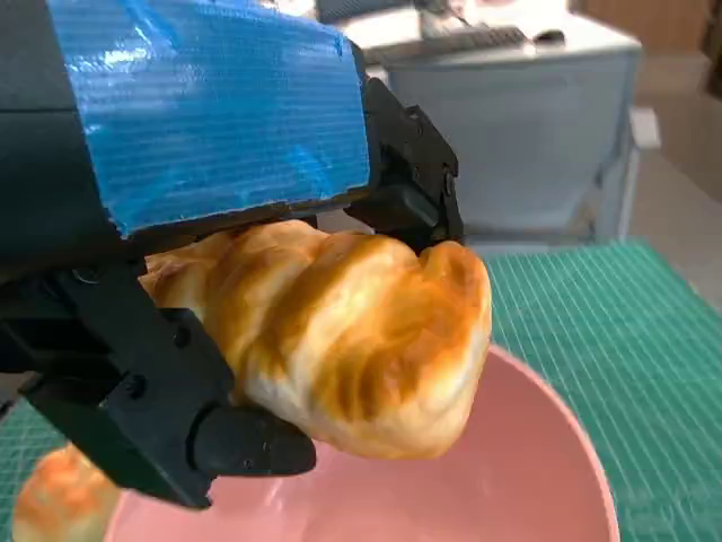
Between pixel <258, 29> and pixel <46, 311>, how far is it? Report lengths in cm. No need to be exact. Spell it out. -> five centimetres
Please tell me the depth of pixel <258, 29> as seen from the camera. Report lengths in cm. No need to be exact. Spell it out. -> seven centimetres
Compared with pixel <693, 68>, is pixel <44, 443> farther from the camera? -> no
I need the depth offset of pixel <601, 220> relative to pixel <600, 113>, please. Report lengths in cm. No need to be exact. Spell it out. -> thirteen centimetres
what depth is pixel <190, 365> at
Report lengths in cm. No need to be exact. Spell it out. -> eight centimetres
